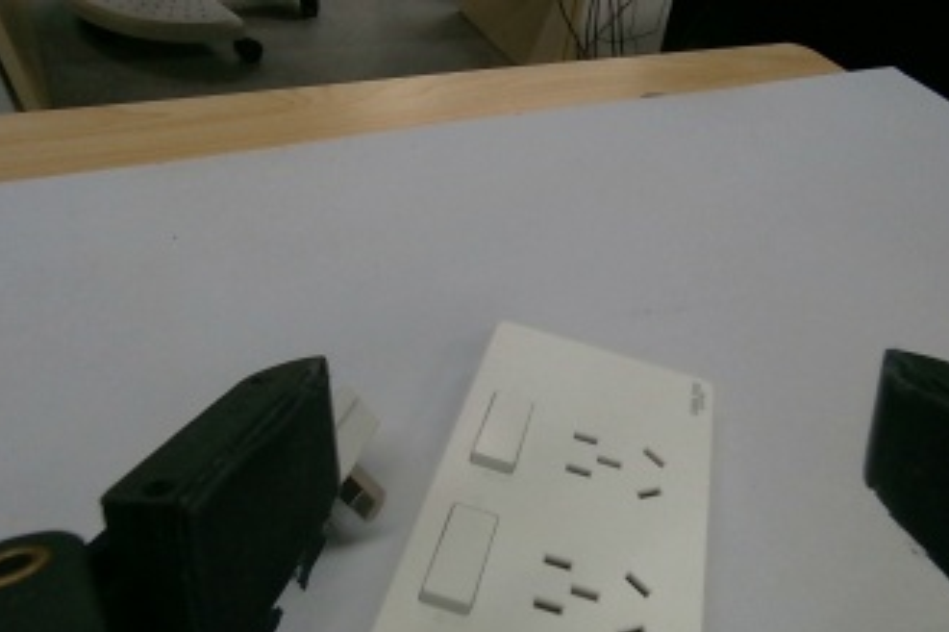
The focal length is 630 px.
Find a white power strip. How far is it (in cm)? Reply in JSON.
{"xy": [543, 598], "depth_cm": 16.7}
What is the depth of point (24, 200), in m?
0.264
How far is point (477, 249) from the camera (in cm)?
29.5
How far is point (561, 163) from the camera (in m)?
0.359
